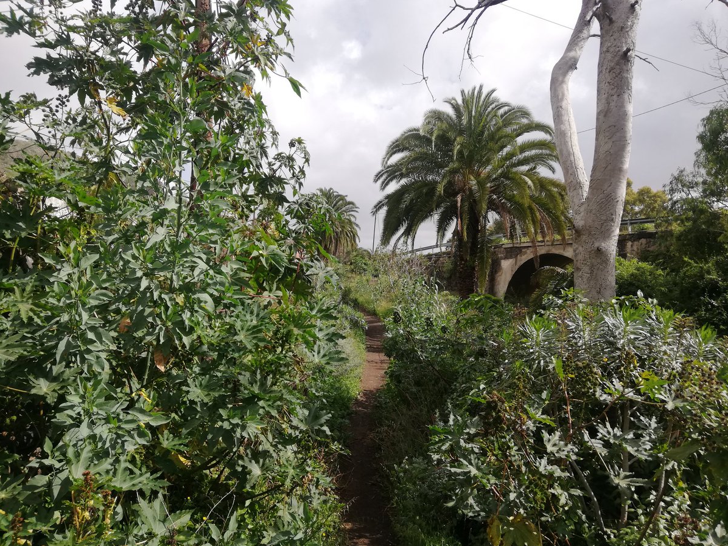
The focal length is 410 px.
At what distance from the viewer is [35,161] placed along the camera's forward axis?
1.70 m

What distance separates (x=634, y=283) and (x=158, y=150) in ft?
41.3

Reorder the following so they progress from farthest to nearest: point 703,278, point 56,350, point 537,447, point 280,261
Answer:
point 703,278 > point 537,447 > point 280,261 > point 56,350

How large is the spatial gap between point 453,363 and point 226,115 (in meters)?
3.70

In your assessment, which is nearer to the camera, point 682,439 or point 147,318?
point 147,318

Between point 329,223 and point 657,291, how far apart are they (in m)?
11.1

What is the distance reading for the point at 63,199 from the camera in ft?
6.09

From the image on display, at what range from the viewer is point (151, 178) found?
1.54 meters

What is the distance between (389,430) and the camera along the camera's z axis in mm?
4924

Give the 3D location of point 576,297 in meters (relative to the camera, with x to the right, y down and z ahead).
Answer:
(1.72, 0.20, 3.30)

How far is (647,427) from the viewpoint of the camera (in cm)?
234

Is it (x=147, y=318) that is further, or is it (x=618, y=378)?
(x=618, y=378)

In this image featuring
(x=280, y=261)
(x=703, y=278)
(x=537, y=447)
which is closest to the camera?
(x=280, y=261)

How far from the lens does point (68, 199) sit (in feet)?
5.85

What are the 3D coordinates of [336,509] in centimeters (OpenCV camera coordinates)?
(-24, 207, 357)

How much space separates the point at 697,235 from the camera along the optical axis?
11.6m

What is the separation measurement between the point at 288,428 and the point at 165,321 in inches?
43.5

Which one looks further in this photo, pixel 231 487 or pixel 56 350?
pixel 231 487

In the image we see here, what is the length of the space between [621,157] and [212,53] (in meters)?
3.78

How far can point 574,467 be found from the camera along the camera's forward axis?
259 centimetres

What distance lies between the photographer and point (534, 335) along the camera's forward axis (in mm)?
2724

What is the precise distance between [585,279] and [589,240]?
0.40 metres

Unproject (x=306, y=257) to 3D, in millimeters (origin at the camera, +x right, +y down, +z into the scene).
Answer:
(-329, -90, 2330)
